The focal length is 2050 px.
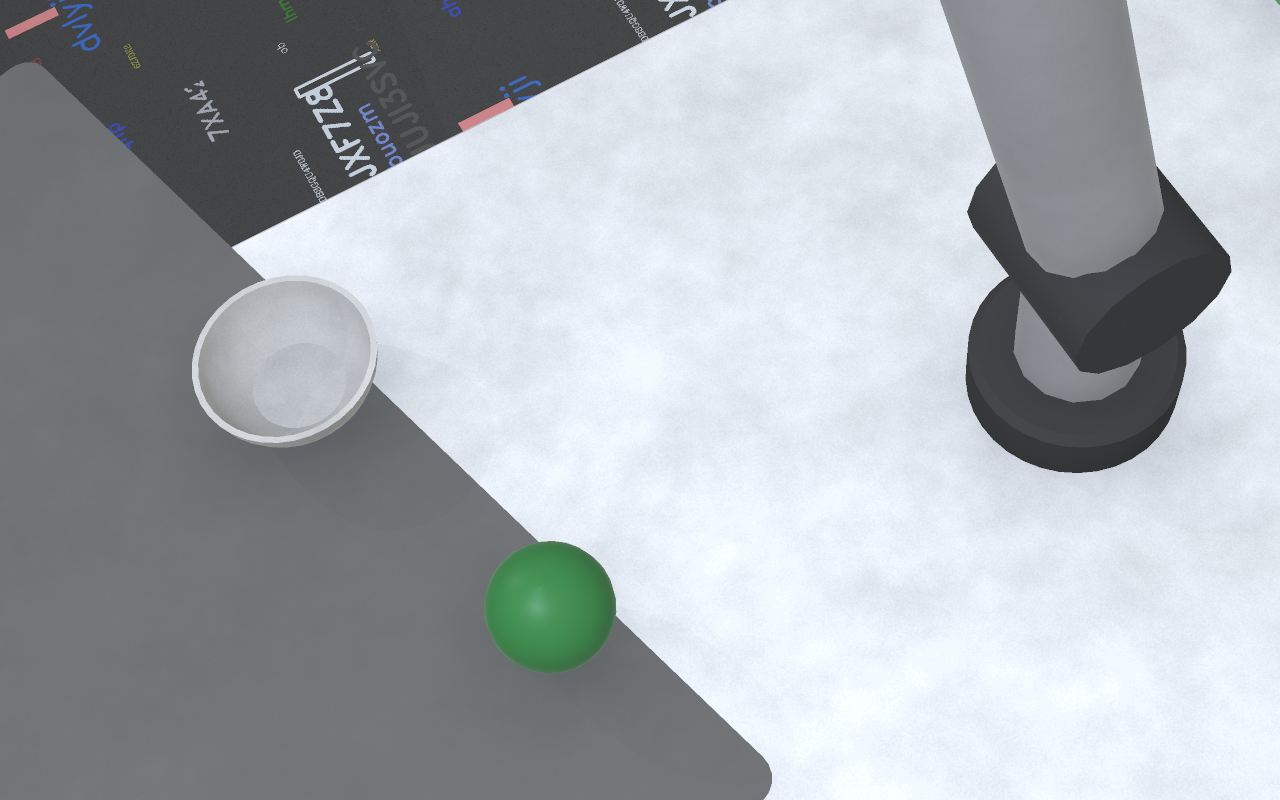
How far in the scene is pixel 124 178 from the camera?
1039 mm

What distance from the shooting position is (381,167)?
2.156 m

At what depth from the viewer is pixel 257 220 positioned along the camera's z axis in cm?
214.3

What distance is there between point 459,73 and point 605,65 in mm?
1187

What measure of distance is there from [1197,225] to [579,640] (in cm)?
30.2

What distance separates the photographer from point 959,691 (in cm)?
87.7

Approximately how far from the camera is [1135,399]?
89.0 cm

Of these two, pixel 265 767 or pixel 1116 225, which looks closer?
pixel 1116 225

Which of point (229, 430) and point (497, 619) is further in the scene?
point (229, 430)

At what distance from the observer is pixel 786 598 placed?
90.3cm

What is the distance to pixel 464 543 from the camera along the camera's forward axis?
0.930 meters

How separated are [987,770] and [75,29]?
171.3cm

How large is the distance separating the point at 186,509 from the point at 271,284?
0.112 m

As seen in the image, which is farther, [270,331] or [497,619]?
[270,331]

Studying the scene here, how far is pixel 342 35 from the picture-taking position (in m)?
2.238

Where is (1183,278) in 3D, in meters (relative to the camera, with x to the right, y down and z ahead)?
(0.210, -0.047, 0.791)

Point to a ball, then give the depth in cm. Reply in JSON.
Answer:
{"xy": [550, 607], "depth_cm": 85.4}

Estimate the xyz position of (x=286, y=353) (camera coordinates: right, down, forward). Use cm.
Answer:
(-16.9, -2.2, 97.9)
